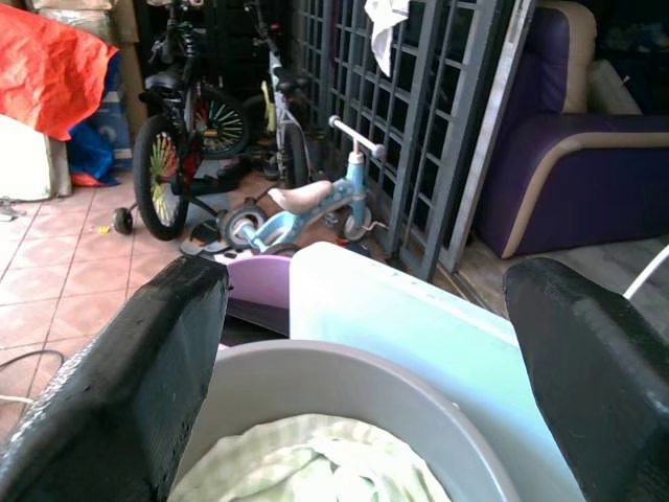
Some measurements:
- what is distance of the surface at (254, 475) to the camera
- around 38.1 cm
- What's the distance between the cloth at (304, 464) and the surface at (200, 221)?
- around 127.9 cm
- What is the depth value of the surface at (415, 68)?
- around 114.7 cm
